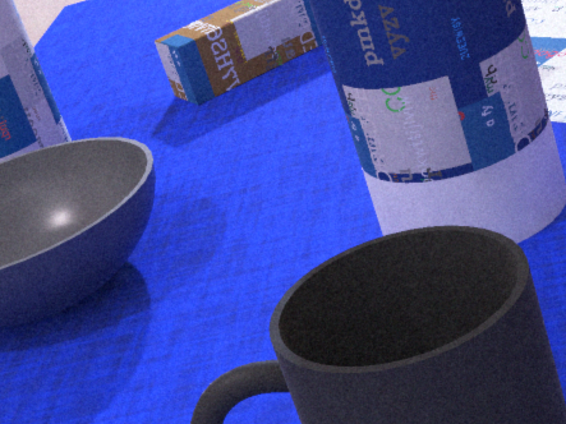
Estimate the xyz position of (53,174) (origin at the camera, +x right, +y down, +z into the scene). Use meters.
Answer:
(-0.127, -0.021, 0.741)

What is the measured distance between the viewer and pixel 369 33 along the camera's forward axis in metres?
0.55

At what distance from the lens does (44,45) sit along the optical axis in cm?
114.2

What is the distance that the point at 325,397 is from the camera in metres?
0.37

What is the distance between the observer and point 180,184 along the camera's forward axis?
766 mm

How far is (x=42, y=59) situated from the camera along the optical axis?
110.3 centimetres

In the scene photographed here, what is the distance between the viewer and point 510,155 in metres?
0.57

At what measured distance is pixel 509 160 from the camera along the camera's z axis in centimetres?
57.0

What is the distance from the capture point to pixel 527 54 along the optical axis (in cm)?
57.0

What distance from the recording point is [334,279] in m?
0.42
